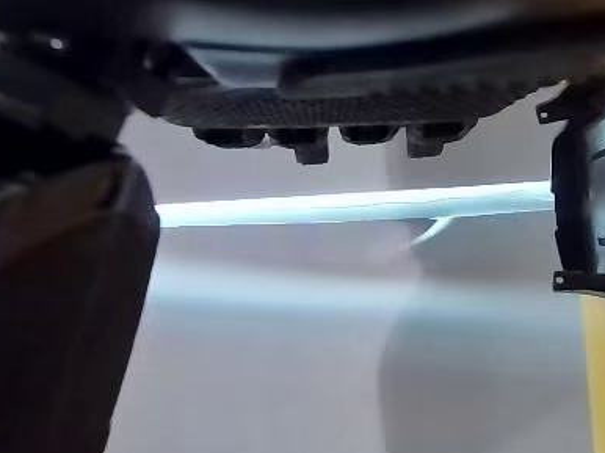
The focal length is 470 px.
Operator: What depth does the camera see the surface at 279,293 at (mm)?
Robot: about 807 millimeters
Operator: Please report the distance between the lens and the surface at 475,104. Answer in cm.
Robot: about 7.5 centimeters
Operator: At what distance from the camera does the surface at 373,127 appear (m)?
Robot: about 0.106 meters
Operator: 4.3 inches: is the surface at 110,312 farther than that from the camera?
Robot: nope
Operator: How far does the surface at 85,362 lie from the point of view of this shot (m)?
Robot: about 0.066 meters
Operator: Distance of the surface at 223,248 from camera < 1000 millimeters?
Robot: yep
